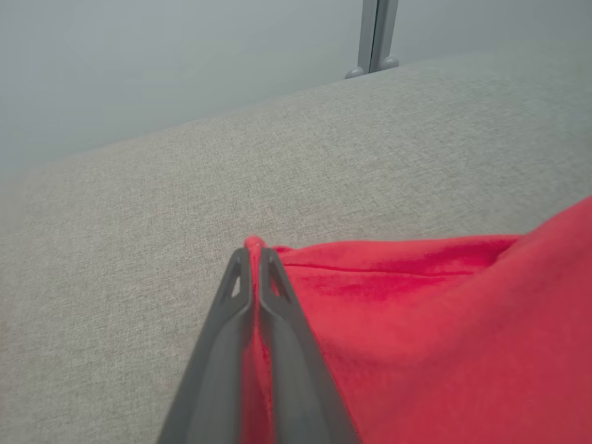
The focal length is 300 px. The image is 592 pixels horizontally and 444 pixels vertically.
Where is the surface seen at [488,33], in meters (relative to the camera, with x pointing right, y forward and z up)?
(0.386, 0.655, 0.379)

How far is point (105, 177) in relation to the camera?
228 mm

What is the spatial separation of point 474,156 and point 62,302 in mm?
256

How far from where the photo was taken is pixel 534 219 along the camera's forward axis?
16.5 cm

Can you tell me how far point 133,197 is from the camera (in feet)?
0.67

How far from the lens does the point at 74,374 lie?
0.404ft

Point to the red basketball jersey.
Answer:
[452, 320]

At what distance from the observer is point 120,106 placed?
18.97 inches

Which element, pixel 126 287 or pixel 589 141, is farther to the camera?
pixel 589 141

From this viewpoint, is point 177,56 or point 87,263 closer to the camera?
point 87,263

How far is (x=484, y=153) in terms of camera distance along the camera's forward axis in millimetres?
202

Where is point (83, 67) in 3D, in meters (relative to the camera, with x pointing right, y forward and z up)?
(-0.318, 0.424, 0.234)

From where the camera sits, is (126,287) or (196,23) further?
(196,23)

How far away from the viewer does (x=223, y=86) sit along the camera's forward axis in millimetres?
526

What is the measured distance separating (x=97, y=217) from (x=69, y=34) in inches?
14.83

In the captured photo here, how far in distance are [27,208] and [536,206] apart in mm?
337

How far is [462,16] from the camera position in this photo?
611mm

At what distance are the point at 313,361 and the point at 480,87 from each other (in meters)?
0.28
